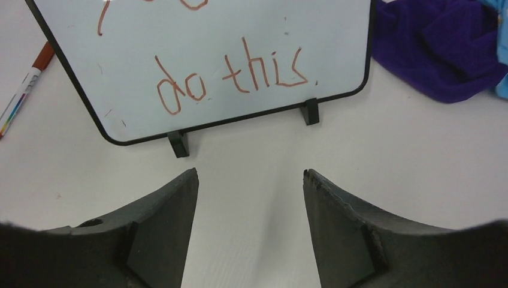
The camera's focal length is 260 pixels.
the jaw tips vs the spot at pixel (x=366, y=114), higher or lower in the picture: lower
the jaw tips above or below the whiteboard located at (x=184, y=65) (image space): below
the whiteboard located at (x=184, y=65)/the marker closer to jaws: the whiteboard
